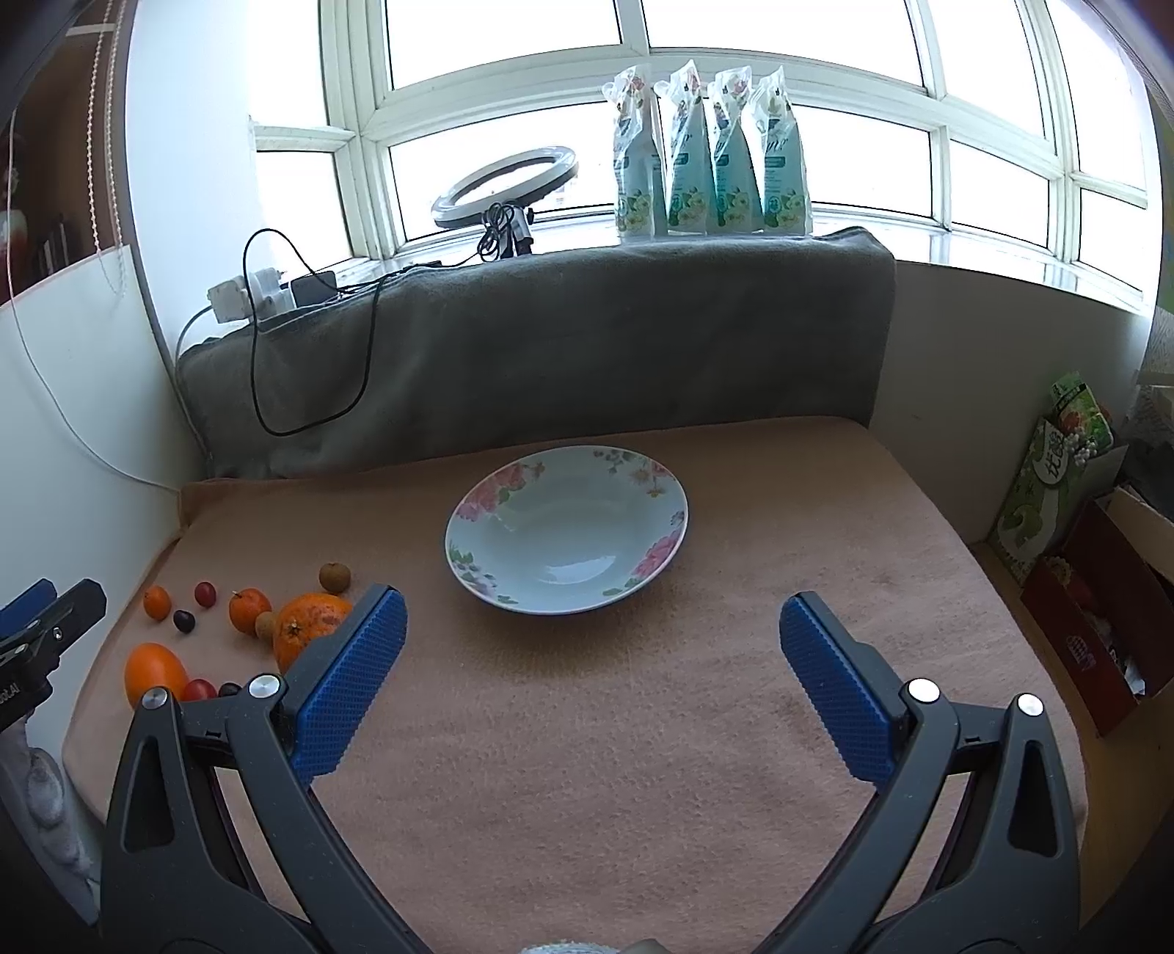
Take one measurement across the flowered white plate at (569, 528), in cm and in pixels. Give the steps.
Real size ≈ 17.5 cm
Edge pixels: (448, 559), (685, 500)
Size in pixels = sqrt((685 - 448)^2 + (559 - 500)^2) = 244 px
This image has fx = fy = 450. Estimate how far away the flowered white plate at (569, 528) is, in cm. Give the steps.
Depth = focal length * real size / size in pixels = 450 * 17.5 / 244 = 32.3 cm
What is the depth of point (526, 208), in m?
0.529
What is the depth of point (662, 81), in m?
0.432
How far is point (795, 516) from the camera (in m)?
0.330
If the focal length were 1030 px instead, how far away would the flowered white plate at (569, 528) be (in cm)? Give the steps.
Depth = focal length * real size / size in pixels = 1030 * 17.5 / 244 = 73.9 cm
